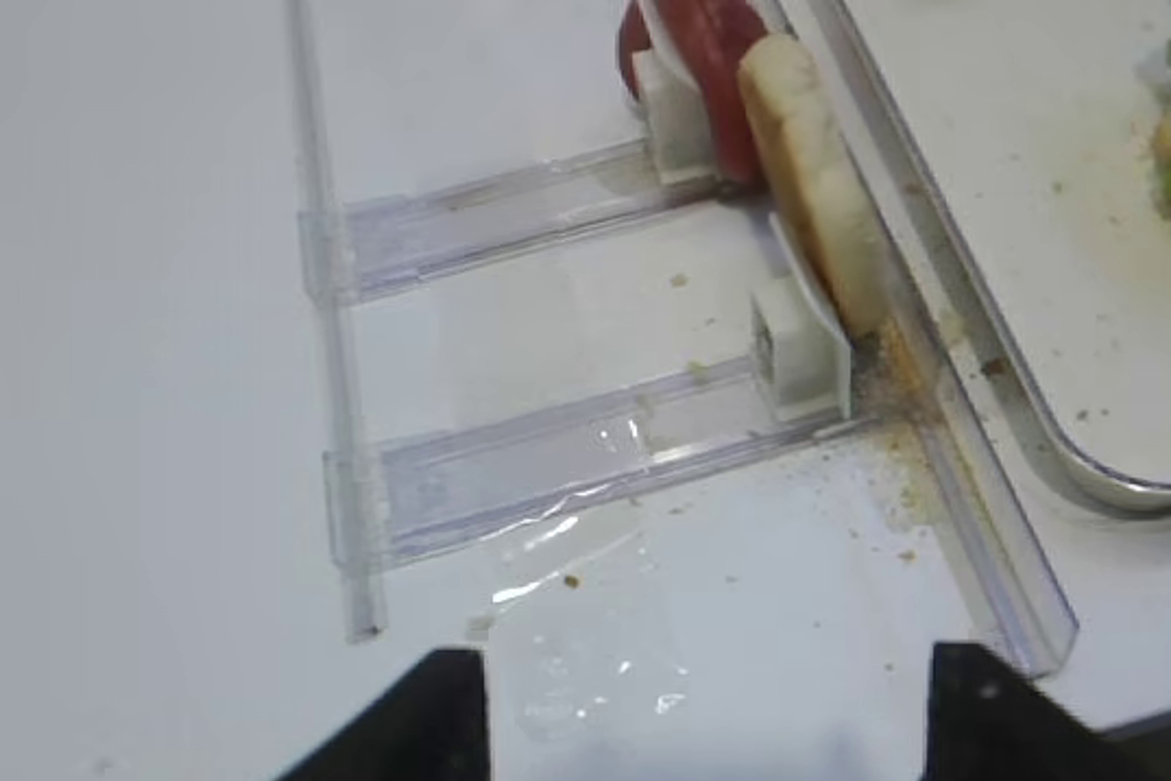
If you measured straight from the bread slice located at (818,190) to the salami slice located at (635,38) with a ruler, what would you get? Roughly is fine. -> 13 cm
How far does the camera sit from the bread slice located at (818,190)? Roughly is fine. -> 26 cm
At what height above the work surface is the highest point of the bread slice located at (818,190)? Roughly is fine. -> 9 cm
